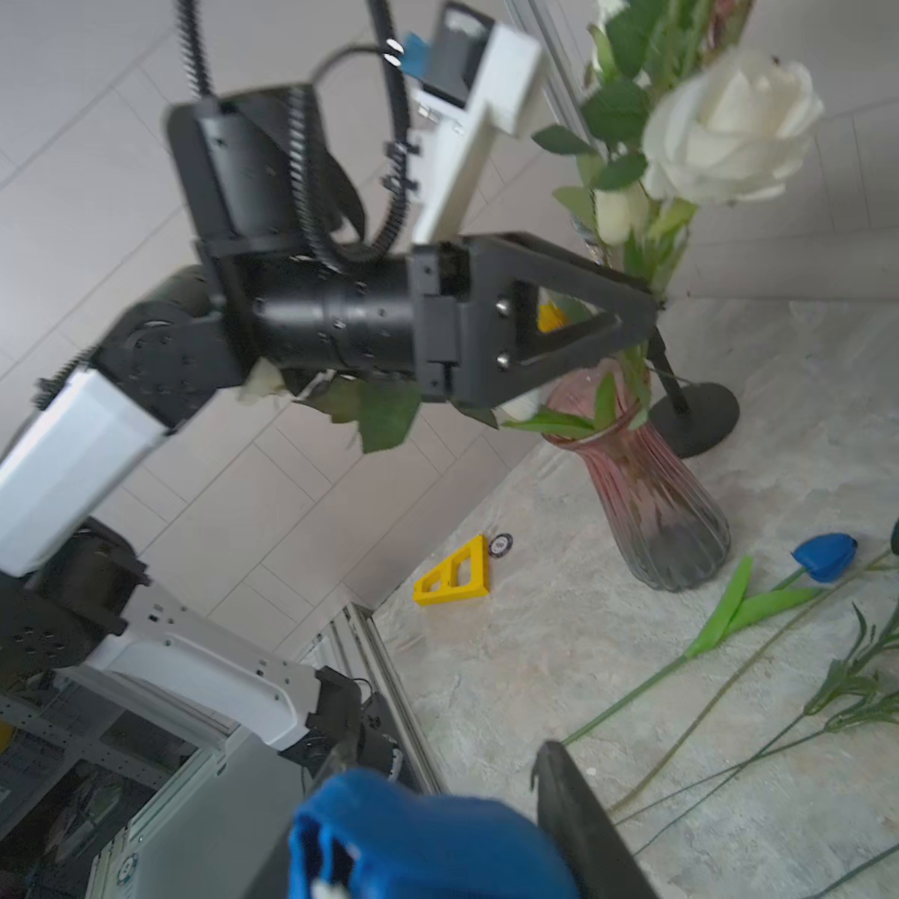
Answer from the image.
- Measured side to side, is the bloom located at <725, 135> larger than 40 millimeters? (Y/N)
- Y
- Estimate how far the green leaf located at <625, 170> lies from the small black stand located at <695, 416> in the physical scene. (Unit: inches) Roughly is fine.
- Looks like 16 inches.
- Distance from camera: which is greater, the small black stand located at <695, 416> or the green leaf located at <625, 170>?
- I think the small black stand.
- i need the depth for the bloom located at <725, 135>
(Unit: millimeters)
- 243 millimeters, roughly.
